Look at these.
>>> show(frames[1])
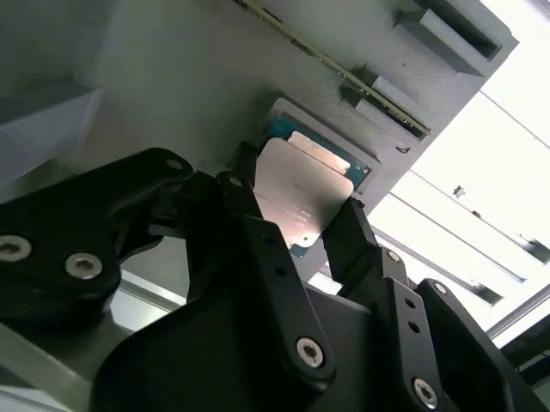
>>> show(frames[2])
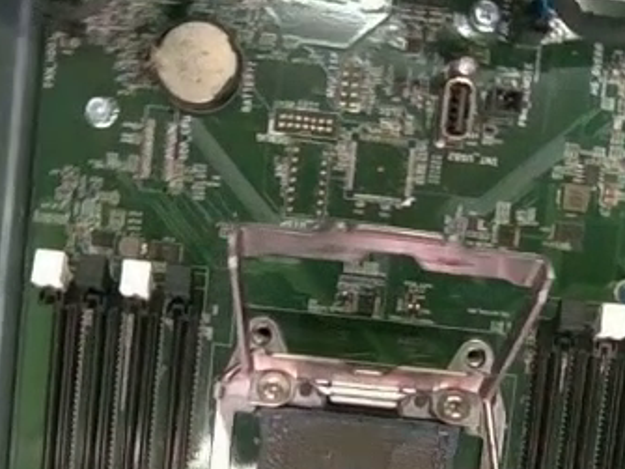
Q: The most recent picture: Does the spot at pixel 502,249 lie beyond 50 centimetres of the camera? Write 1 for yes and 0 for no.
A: 0
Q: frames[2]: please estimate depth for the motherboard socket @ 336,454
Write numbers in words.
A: nineteen centimetres
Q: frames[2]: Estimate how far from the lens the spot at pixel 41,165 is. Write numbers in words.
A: twenty centimetres
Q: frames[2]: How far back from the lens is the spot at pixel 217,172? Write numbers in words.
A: twenty centimetres
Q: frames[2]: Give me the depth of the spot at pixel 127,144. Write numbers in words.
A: twenty centimetres
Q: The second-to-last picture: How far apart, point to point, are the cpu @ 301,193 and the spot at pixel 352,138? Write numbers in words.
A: four centimetres
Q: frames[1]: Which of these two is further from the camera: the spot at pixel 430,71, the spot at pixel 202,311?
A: the spot at pixel 430,71
